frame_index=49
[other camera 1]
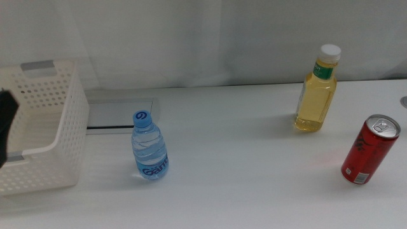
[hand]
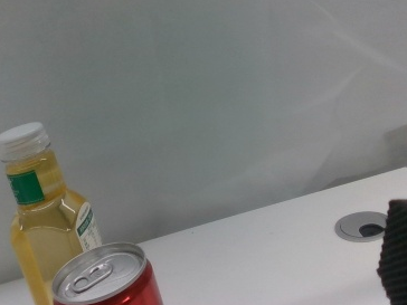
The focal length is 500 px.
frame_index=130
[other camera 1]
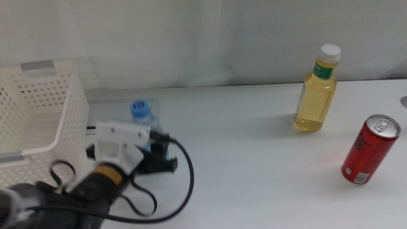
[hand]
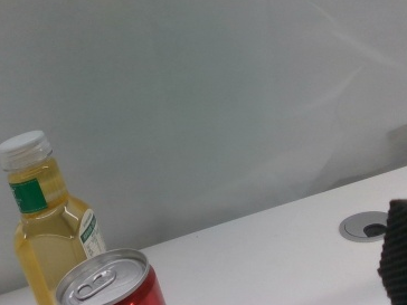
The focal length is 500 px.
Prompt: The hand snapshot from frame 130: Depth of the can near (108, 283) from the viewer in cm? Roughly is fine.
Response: 27

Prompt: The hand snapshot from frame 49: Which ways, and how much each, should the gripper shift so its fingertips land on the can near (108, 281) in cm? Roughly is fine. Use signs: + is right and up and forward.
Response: -3, -11, 12

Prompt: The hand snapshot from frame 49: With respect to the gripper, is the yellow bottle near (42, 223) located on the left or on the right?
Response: left

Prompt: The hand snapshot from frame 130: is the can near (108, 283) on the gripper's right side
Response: no

